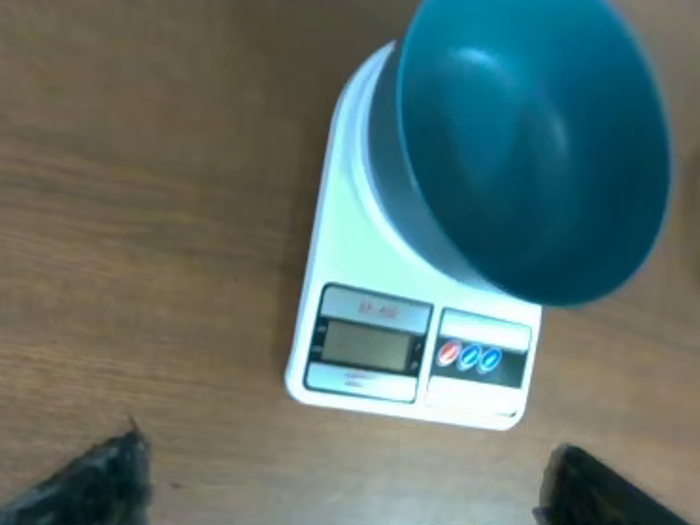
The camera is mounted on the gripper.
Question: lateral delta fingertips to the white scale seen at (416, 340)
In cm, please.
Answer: Measured sideways from the fingers, the position of the white scale seen at (416, 340) is 3.4 cm to the right.

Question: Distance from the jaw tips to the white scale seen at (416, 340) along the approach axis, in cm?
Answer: In the pointing direction, the distance still to close between the jaws and the white scale seen at (416, 340) is 21.3 cm.

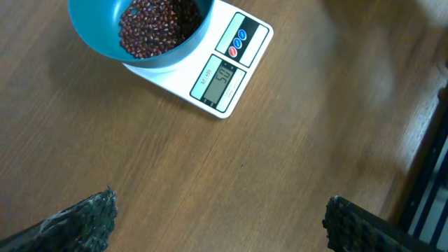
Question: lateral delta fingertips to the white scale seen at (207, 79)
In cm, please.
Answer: Measured sideways from the fingers, the position of the white scale seen at (207, 79) is 2.3 cm to the left.

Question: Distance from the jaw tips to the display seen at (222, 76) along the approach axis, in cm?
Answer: In the pointing direction, the distance still to close between the jaws and the display seen at (222, 76) is 24.4 cm.

